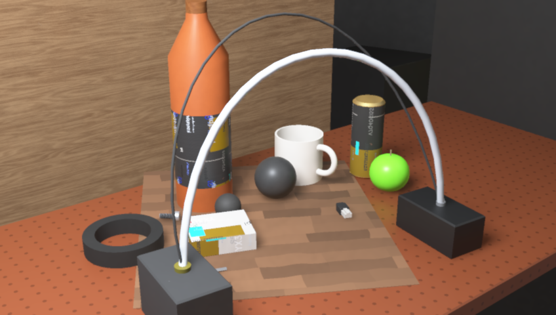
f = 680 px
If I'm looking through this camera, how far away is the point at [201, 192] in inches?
40.0 in
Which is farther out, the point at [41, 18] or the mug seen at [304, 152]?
the point at [41, 18]
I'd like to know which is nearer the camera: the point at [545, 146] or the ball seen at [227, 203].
the ball seen at [227, 203]
